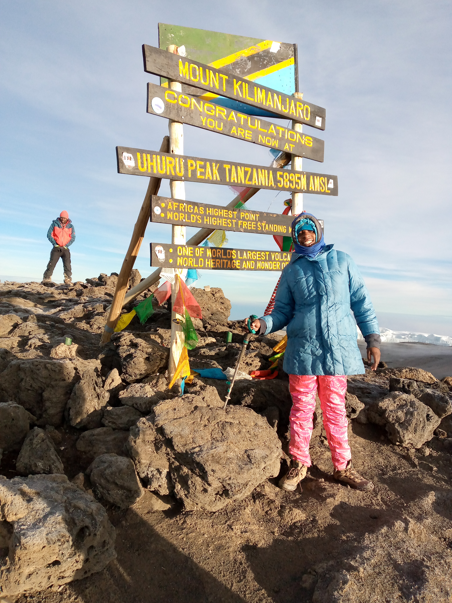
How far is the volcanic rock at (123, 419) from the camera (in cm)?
338.7
